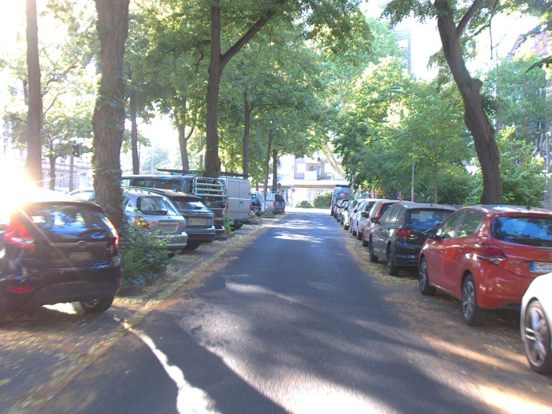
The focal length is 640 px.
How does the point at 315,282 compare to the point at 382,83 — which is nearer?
the point at 315,282

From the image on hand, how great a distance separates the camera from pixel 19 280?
6.76m

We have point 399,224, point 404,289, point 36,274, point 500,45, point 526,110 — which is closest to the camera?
point 36,274

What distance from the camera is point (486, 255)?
7699 mm

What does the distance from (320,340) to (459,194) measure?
119 feet

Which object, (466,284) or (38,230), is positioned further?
(466,284)

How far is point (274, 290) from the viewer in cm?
1038

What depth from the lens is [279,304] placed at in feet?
29.7

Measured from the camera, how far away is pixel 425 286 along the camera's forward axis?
34.4 feet

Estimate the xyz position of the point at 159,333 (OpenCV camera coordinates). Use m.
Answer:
(-1.28, 1.32, 7.06)

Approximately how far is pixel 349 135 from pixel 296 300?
4507 cm

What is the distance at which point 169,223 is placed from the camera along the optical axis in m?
13.8

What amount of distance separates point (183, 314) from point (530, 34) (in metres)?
8.23

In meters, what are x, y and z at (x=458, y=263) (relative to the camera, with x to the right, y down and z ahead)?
(2.50, 0.74, 8.67)

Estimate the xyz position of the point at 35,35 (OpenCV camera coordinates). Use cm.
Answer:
(-739, -501, 1966)

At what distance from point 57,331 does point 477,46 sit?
19.2 meters

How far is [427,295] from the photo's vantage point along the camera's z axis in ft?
33.7

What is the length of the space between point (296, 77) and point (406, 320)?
102 feet

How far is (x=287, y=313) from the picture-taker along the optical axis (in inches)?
325

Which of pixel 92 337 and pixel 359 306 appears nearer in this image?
pixel 92 337

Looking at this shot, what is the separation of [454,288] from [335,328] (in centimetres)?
221

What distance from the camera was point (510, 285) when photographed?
7417mm

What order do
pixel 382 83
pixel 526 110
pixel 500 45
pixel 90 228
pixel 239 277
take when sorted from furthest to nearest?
pixel 526 110, pixel 382 83, pixel 500 45, pixel 239 277, pixel 90 228
